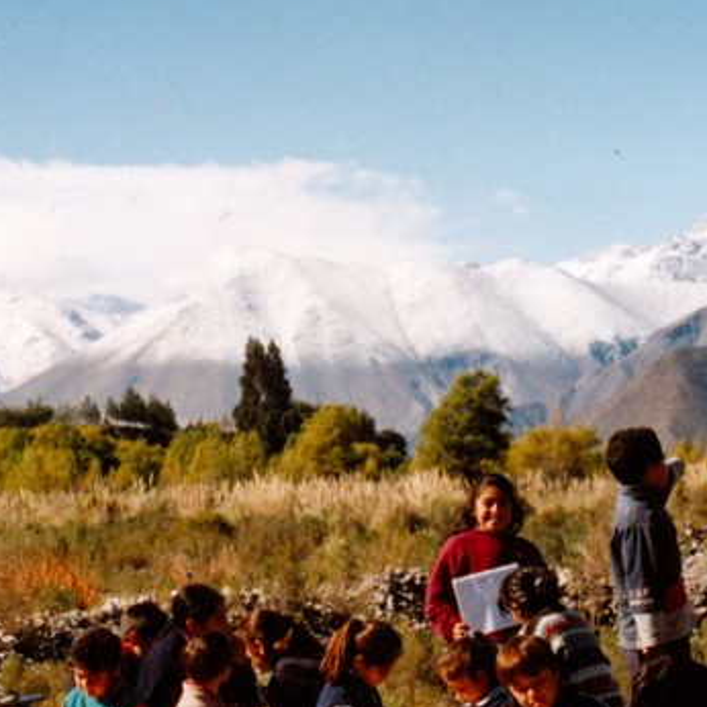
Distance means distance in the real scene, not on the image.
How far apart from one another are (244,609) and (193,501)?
308 inches

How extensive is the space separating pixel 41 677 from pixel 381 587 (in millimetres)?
3813

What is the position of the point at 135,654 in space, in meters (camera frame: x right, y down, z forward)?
(-1.00, 1.38, 6.99)

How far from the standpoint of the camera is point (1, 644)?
11.5 m

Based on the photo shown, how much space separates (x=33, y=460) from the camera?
29.9 meters

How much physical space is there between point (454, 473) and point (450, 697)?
1547cm

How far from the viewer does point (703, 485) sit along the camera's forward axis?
17874 millimetres

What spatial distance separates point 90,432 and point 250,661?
36673 millimetres

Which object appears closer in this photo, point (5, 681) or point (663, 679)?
point (663, 679)

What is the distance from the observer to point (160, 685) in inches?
263

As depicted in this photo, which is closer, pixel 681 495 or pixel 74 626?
pixel 74 626

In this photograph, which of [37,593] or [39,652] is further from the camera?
[37,593]

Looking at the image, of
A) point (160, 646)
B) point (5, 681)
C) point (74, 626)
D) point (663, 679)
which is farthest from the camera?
point (74, 626)

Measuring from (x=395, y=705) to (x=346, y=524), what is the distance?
8.68 metres

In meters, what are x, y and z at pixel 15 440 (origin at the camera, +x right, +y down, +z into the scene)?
(-8.29, 2.13, 37.43)

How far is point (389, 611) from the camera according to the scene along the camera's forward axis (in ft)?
41.1

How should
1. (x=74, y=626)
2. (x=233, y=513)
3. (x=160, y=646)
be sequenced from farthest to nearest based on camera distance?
(x=233, y=513)
(x=74, y=626)
(x=160, y=646)

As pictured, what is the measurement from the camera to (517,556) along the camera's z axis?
266 inches

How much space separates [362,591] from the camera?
13.0m

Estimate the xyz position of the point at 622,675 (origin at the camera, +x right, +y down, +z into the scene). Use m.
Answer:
(1.51, 1.82, 8.73)

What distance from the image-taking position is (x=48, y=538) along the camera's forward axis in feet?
58.0

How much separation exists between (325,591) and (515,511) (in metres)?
6.47

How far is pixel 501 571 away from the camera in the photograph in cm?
646
